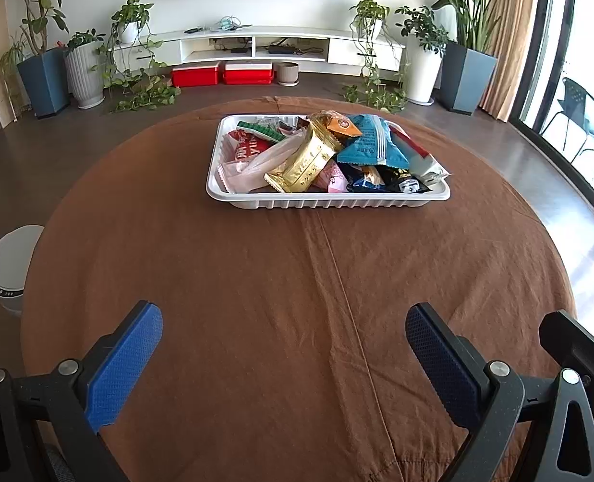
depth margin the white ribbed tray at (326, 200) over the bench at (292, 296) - 6.4 centimetres
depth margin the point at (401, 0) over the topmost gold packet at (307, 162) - 122.5 centimetres
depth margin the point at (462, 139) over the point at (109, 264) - 132.7 centimetres
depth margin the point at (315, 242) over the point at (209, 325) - 6.5 centimetres
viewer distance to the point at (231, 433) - 16.2 centimetres
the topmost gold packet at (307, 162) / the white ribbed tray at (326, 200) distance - 4.4 centimetres
